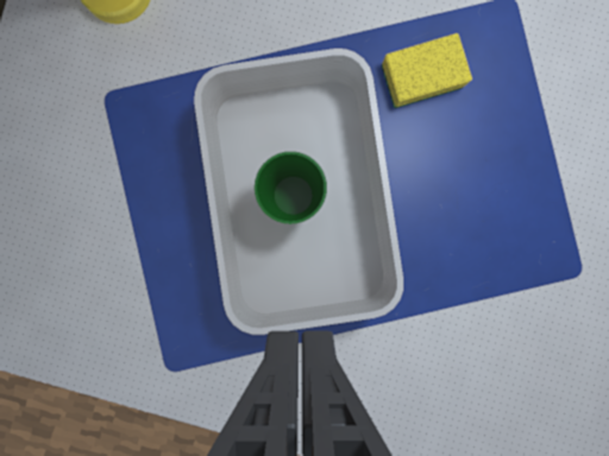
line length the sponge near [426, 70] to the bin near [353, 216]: 19.4 cm
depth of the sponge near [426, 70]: 43.4 cm
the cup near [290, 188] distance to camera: 45.3 cm
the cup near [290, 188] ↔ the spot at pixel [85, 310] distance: 30.3 cm
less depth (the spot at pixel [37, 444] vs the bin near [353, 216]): the bin near [353, 216]
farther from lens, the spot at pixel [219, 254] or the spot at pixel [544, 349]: the spot at pixel [544, 349]
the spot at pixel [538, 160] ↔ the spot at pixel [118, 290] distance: 55.6 cm
